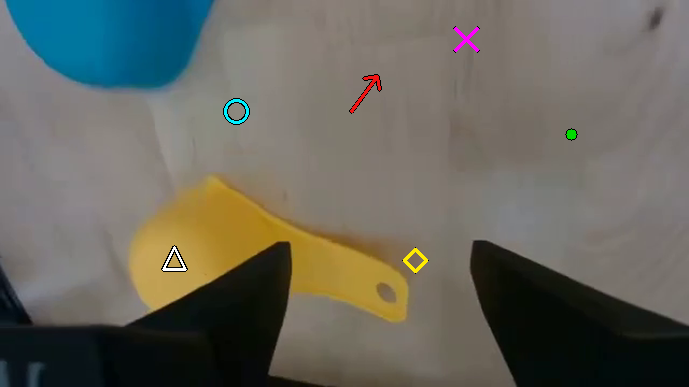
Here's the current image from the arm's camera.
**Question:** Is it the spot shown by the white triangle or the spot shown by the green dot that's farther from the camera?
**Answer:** Measured from the camera, the farther of the spot shown by the white triangle and the spot shown by the green dot is the spot shown by the white triangle.

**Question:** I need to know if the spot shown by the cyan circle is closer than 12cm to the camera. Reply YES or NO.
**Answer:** NO

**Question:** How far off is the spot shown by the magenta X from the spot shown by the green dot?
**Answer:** Between the spot shown by the green dot and the spot shown by the magenta X, the distance is 5.0cm.

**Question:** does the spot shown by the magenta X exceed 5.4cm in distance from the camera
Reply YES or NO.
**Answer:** YES

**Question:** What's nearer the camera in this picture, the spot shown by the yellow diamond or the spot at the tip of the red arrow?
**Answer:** Between the spot shown by the yellow diamond and the spot at the tip of the red arrow, the one closer to the camera is the spot at the tip of the red arrow.

